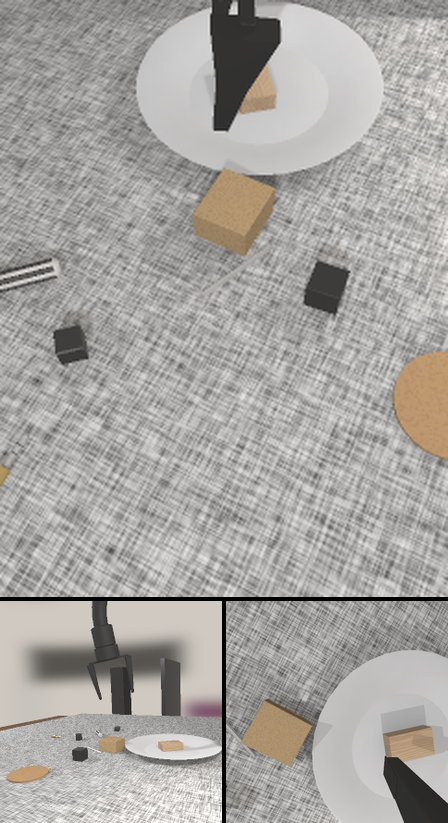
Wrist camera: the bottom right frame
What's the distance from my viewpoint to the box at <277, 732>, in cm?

Approx. 24.9 cm.

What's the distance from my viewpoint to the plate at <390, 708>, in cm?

Approx. 30.9 cm.

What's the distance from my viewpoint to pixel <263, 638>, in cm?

Approx. 26.9 cm.

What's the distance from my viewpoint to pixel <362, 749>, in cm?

Approx. 30.7 cm.

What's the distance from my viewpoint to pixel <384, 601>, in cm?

Approx. 29.6 cm.

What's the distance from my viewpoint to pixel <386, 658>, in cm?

Approx. 28.3 cm.

